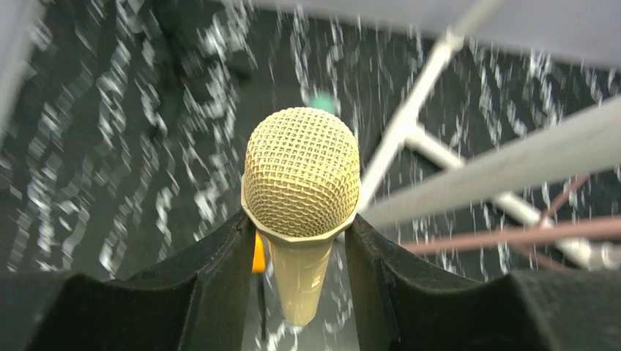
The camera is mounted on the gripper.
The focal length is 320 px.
Judging from the image, how far is the surface at (280,101) from the surface at (310,149) in cm? Return JSON.
=> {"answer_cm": 38.9}
how far away is the surface at (280,101) from the camera in this shot
(Unit: cm) Return JSON.
=> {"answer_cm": 48.4}
What depth does the camera see the surface at (573,77) at in cm? Return JSON.
=> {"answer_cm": 63.4}
